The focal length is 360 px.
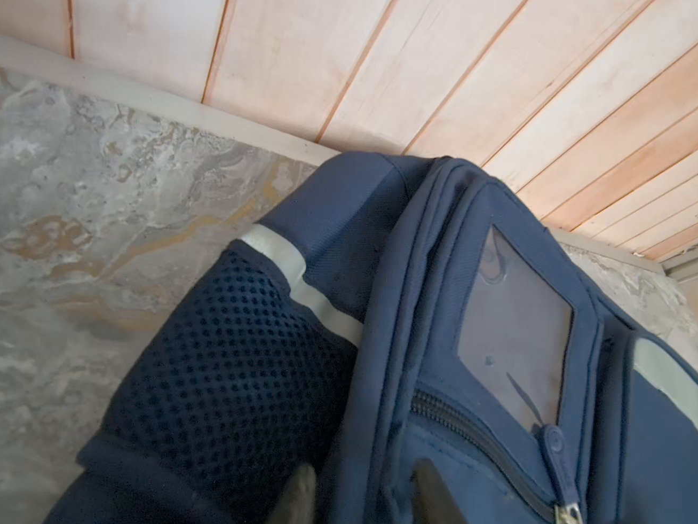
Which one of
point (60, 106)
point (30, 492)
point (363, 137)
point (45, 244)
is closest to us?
point (30, 492)

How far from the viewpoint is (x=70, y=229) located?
14.6cm

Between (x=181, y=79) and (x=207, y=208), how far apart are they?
89mm

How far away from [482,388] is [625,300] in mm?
346

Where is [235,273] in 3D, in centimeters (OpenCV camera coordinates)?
(-3.7, 0.4, 12.0)

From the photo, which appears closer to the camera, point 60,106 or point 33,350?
point 33,350

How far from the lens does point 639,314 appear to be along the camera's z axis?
38.8cm

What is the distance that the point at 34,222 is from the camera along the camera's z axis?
14.1 centimetres

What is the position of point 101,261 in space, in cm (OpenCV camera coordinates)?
(-9.7, 0.0, 14.6)

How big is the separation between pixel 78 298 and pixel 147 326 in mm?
25

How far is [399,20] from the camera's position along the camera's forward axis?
0.207 meters

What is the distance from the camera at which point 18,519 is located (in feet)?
0.346

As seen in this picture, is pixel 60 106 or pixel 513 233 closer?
pixel 60 106

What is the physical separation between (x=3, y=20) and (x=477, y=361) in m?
0.267

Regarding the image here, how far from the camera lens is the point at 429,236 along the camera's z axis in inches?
5.87

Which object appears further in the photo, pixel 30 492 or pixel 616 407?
pixel 616 407

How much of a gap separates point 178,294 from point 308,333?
0.068m

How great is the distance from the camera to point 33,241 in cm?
13.8

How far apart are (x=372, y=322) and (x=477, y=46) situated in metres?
0.196

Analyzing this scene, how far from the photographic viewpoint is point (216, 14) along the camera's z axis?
192 millimetres

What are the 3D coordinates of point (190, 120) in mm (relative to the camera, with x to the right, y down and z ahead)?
(-87, -72, 204)

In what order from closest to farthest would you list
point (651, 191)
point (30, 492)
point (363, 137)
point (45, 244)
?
point (30, 492), point (45, 244), point (363, 137), point (651, 191)

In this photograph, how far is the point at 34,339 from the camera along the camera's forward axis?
0.413 feet
